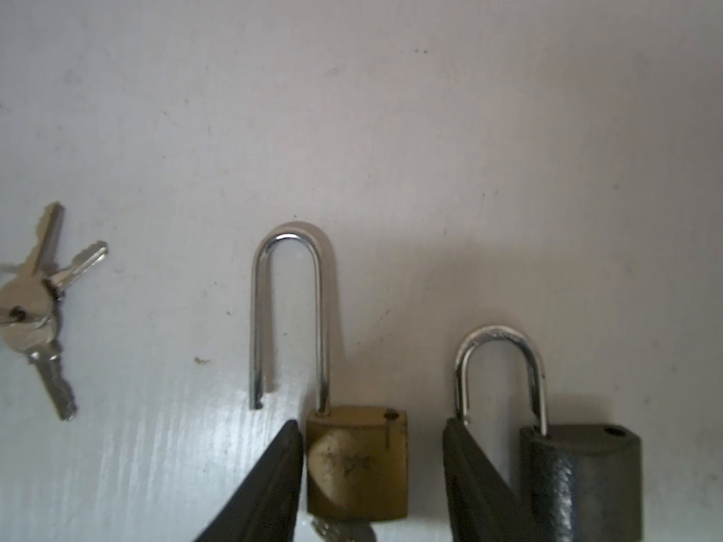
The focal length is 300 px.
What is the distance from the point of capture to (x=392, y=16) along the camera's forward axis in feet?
0.315

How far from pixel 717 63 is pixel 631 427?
11.1 centimetres

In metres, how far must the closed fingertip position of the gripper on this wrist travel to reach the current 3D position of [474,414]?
0.034

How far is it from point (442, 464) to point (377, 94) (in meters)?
0.114

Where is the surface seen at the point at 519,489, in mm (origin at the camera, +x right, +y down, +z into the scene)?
(51, 66, 97)

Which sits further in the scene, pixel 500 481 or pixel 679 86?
pixel 679 86

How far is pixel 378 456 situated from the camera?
0.290 feet

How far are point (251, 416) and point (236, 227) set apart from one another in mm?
59

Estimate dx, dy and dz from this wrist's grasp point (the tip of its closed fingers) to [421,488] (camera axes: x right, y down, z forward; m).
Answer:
(0.017, 0.018, 0.005)

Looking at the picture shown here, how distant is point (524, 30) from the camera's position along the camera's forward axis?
0.305ft

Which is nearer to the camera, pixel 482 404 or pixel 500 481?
pixel 500 481

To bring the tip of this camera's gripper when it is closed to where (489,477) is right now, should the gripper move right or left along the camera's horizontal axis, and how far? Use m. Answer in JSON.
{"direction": "right", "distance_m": 0.027}

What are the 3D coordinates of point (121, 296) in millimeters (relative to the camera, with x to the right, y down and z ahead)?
(-80, 8, 106)

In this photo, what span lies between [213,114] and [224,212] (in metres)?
0.030

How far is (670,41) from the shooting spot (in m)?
0.090

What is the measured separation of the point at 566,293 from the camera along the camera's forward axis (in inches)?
3.72

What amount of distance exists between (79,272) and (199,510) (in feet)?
0.279

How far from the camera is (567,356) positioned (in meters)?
0.095

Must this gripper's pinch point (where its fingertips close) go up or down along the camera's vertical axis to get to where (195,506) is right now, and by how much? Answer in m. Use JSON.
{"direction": "down", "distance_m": 0.025}

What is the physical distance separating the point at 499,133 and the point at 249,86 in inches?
3.25

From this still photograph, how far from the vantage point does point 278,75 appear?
0.099 meters

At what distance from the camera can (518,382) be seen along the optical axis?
96 mm

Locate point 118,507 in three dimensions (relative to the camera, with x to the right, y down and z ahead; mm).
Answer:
(-82, 74, 108)

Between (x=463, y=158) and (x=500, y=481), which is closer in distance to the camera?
(x=500, y=481)

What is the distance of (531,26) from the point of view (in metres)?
0.093
